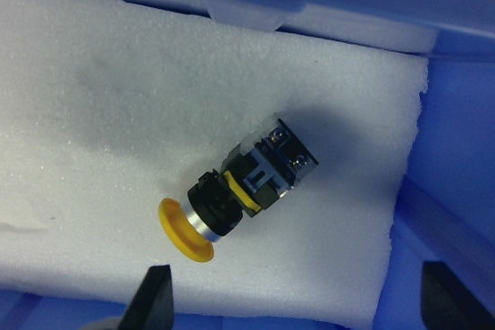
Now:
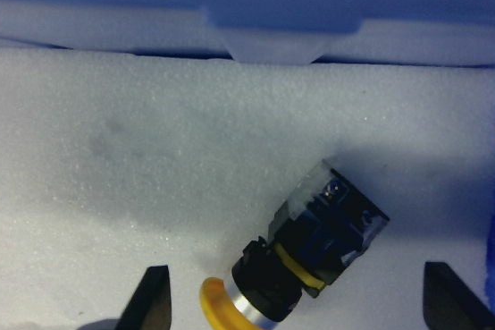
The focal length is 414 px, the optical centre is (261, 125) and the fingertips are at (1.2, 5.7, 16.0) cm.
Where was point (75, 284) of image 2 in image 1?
[50, 193]
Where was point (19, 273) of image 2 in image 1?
[0, 178]
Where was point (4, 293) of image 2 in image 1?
out of view
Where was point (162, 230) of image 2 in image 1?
[131, 155]
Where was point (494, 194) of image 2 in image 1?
[408, 159]
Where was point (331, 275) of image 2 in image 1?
[267, 201]
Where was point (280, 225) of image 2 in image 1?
[231, 158]
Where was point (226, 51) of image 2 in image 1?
[205, 10]
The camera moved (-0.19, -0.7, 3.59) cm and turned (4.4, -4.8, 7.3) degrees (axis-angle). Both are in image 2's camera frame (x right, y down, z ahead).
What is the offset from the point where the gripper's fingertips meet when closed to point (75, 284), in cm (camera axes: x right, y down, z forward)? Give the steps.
In image 1: (50, 193)
Lens distortion: small
With the camera's turn undone = (50, 193) rotated by (-4.4, 4.8, -7.3) degrees = (101, 247)
Shift in y = 247 - 284 = -37 px
Pixels from centre = 247 - 125 = 122 px
Depth = (focal length * move down - pixels from centre * move ahead) / shift = (414 * (-0.7) - 122 * 3.59) / (-37) = (-289.8 - 437.98) / (-37) = -727.78 / (-37) = 19.7 cm
Right of the camera = (x - centre x) * depth / focal length = (75 - 261) * 19.7 / 414 = -8.9 cm
Down from the camera = (y - centre y) * depth / focal length = (284 - 125) * 19.7 / 414 = 7.6 cm
Offset = (right, down, depth) - fingertips = (-8.9, 7.6, 19.7) - (1.2, 5.7, 16.0) = (-10.1, 1.9, 3.7) cm
Between the fingers? no
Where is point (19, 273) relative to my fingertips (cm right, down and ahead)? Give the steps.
In image 1: (0, 178)
Lens distortion: small
With the camera's turn undone = (0, 178) rotated by (-4.4, 4.8, -7.3) degrees = (53, 237)
Shift in y = 237 - 273 = -36 px
Pixels from centre = 237 - 125 = 112 px
Depth = (focal length * move down - pixels from centre * move ahead) / shift = (414 * (-0.7) - 112 * 3.59) / (-36) = (-289.8 - 402.08) / (-36) = -691.88 / (-36) = 19.2 cm
Right of the camera = (x - centre x) * depth / focal length = (19 - 261) * 19.2 / 414 = -11.2 cm
Down from the camera = (y - centre y) * depth / focal length = (273 - 125) * 19.2 / 414 = 6.9 cm
Offset = (right, down, depth) - fingertips = (-11.2, 6.9, 19.2) - (1.2, 5.7, 16.0) = (-12.4, 1.2, 3.2) cm
Between the fingers? no
